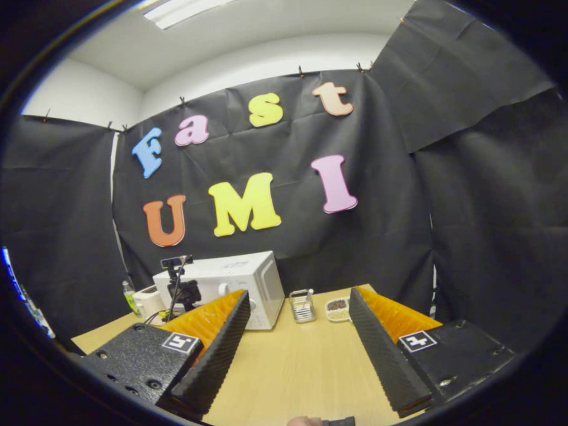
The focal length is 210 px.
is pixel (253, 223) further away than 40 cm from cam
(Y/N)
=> Y
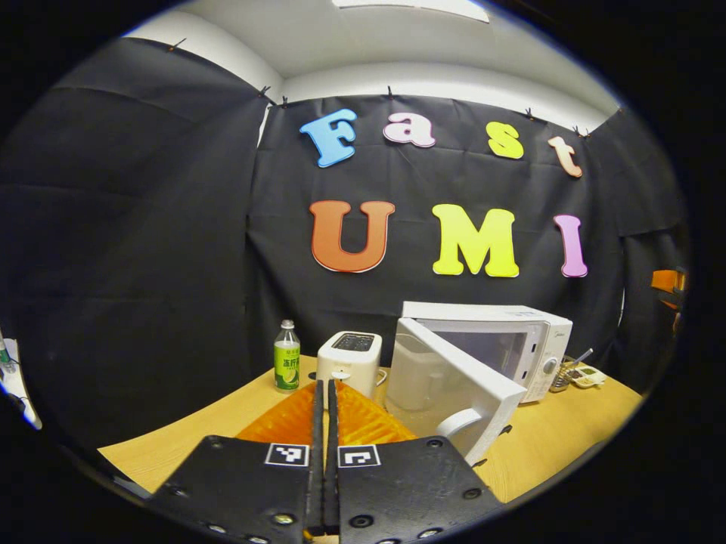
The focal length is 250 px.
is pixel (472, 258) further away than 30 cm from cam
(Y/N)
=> Y
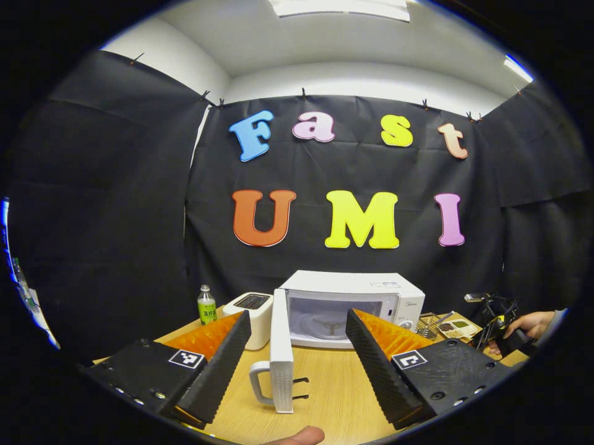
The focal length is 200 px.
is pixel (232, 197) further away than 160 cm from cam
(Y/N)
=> N
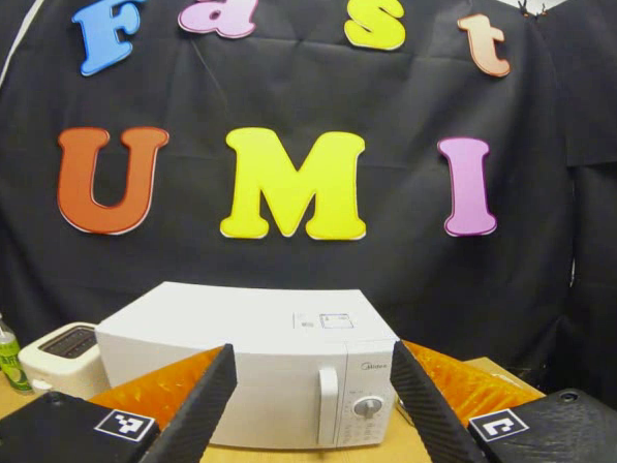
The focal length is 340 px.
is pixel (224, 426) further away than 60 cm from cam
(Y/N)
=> N
